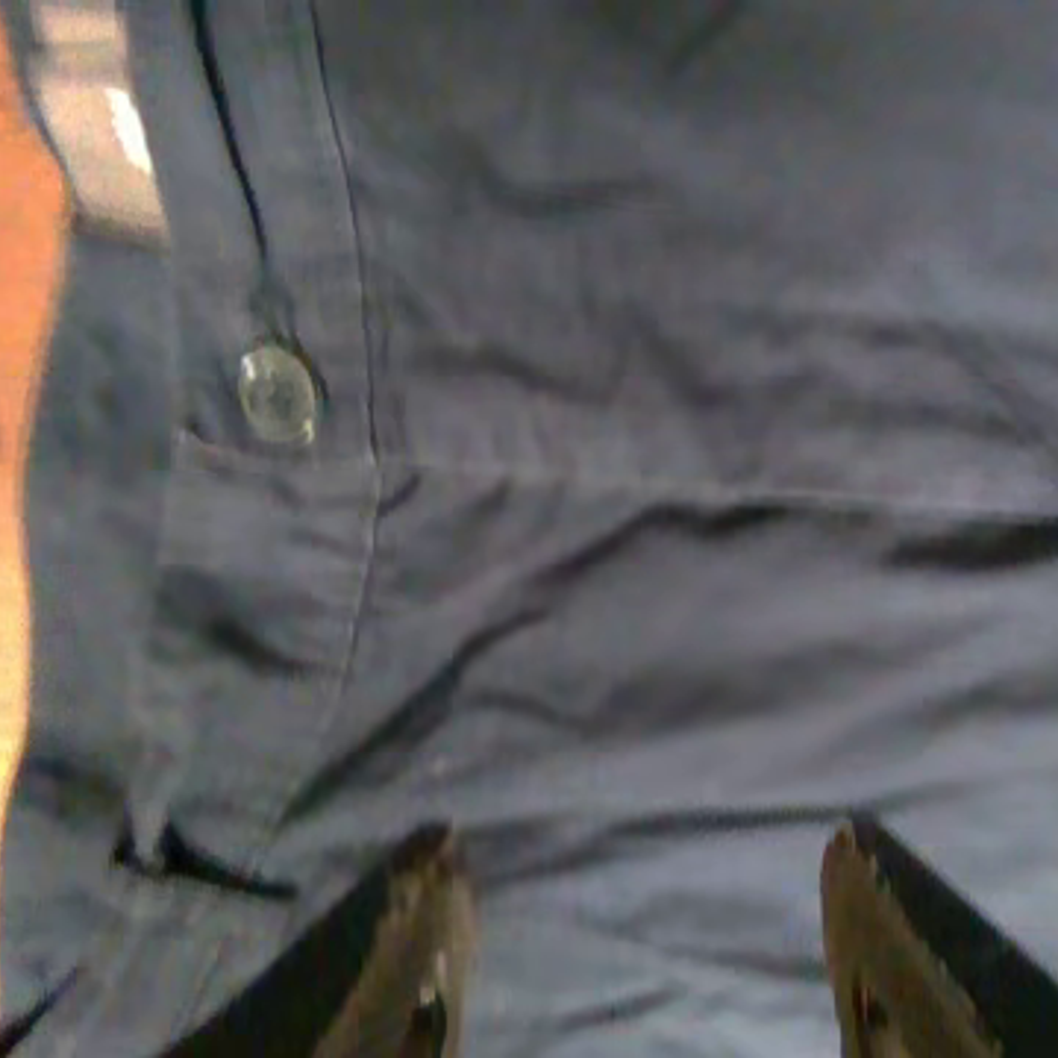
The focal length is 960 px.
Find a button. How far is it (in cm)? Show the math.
Location: (277, 395)
Edges: (279, 342), (279, 445)
Size in the image = 445 − 342 = 103 px
True size ≈ 2.0 cm
Depth = focal length × true size ÷ size in the image = 960 × 2.0 ÷ 103 = 18.6 cm
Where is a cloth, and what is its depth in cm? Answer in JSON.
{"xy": [880, 442], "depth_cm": 20.2}
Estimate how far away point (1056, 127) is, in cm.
18.8
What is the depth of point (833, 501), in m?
0.20
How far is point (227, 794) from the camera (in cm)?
20.9
